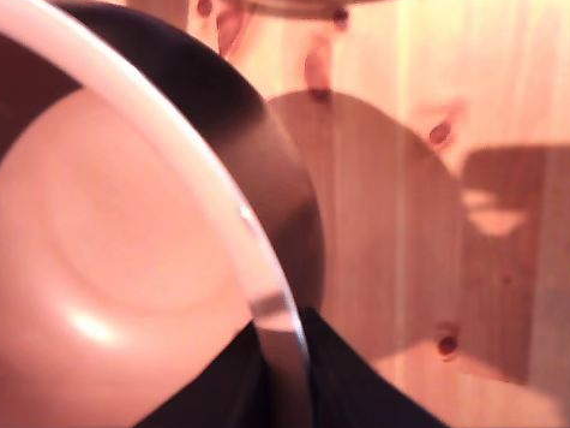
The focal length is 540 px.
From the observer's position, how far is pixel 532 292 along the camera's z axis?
0.377 meters

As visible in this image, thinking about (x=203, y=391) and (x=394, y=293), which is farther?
(x=394, y=293)

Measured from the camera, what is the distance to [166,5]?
0.424 m

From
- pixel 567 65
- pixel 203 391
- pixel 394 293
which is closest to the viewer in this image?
pixel 203 391

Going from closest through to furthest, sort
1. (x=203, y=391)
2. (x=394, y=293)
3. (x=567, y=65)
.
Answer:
(x=203, y=391), (x=567, y=65), (x=394, y=293)

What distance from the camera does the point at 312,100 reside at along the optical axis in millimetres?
399

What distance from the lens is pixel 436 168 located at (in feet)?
1.241

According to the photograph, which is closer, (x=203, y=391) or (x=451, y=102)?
(x=203, y=391)

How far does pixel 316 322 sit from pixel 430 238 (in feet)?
0.953

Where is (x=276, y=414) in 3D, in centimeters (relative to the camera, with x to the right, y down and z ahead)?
(-0.2, 4.0, 11.1)

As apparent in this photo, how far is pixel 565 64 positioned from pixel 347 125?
0.458 ft

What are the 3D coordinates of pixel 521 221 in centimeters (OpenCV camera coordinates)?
(15.5, 0.5, 36.6)

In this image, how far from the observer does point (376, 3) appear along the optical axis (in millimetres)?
362

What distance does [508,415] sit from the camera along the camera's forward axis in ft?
1.351

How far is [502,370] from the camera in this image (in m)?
0.404

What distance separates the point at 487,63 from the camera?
34.6 cm

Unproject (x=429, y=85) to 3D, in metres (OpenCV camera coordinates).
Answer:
(0.096, -0.085, 0.364)

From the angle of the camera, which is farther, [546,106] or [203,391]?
[546,106]

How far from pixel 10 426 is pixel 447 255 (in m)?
0.296

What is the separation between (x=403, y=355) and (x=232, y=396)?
0.366 metres

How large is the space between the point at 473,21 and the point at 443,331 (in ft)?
0.718

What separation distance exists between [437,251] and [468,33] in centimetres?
15.0

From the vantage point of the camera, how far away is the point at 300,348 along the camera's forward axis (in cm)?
10.7
